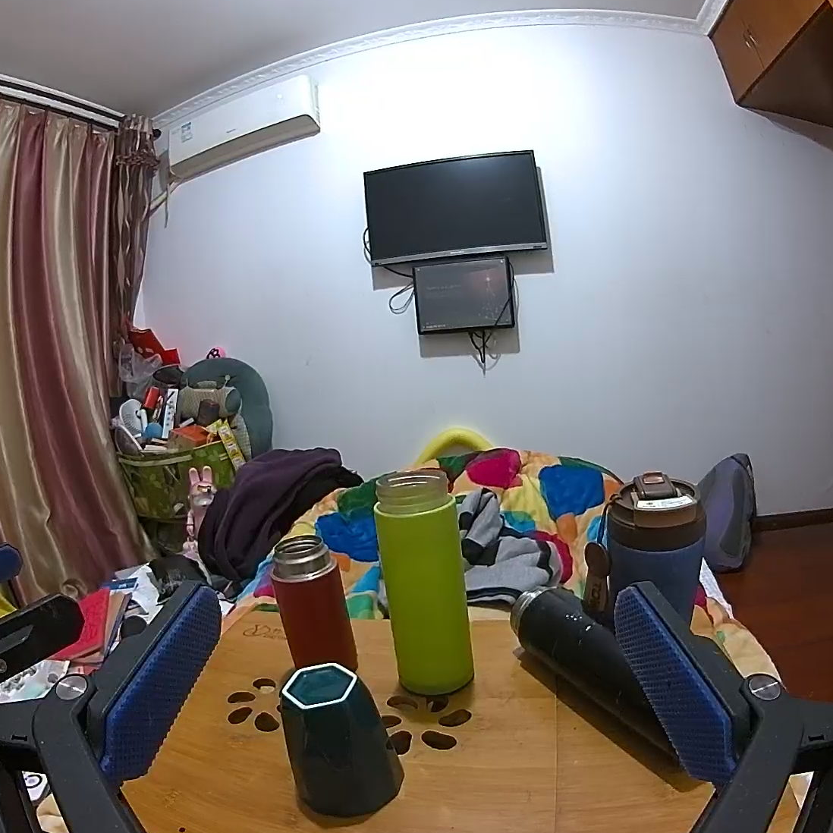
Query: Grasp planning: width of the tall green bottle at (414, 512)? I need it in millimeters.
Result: 60 millimeters or so.
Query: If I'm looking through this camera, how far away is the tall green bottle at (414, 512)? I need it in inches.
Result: I'd say 13.0 inches.
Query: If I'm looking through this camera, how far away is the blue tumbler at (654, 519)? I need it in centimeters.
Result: I'd say 30.2 centimeters.
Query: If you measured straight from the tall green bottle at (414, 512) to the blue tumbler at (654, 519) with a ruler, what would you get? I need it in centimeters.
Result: ~17.4 centimeters
